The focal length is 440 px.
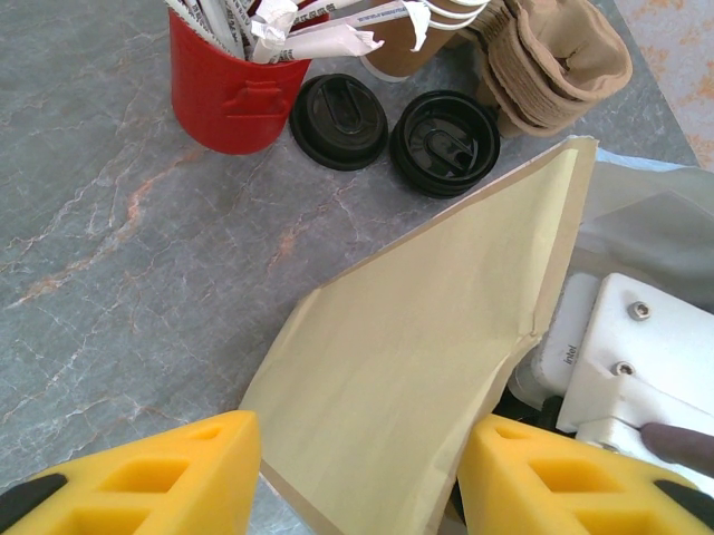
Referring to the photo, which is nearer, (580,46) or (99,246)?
(99,246)

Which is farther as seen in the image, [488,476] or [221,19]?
[221,19]

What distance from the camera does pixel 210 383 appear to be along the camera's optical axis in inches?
12.14

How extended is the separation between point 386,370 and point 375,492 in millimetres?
38

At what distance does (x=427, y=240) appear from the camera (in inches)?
6.13

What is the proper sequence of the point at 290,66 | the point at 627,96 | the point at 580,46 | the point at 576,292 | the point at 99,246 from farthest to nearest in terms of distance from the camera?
the point at 627,96, the point at 580,46, the point at 99,246, the point at 290,66, the point at 576,292

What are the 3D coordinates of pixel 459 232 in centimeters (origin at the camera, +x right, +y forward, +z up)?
(3.3, 13.6, 1.1)

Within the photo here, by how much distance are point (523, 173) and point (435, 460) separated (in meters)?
0.078

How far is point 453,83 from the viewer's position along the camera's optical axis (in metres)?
0.449

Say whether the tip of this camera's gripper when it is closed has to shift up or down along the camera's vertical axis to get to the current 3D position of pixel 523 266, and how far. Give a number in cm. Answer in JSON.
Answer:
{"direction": "up", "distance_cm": 3.5}

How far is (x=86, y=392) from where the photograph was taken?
0.923 ft

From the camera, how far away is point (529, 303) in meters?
0.092

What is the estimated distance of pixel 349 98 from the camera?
14.99 inches

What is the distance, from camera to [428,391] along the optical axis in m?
0.102

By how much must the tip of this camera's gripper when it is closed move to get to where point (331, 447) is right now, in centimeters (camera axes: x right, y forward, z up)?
(-0.7, 3.4, -1.7)

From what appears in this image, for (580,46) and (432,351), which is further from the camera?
(580,46)

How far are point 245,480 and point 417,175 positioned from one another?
0.316 meters

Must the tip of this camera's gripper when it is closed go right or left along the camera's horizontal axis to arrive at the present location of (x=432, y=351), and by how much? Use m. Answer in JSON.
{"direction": "right", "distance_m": 0.019}

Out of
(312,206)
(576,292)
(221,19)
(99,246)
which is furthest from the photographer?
(312,206)

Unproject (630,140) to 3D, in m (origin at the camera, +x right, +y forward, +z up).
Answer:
(0.341, 0.531, 0.156)

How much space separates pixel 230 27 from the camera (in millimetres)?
288

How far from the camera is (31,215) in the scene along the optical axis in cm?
29.2

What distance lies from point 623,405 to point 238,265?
27.3 centimetres

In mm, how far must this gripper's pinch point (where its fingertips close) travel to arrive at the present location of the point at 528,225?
62

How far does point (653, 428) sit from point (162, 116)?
1.167ft

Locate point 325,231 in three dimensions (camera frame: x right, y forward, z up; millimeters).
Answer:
(-22, 364, 31)

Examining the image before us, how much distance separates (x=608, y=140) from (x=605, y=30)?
15.9cm
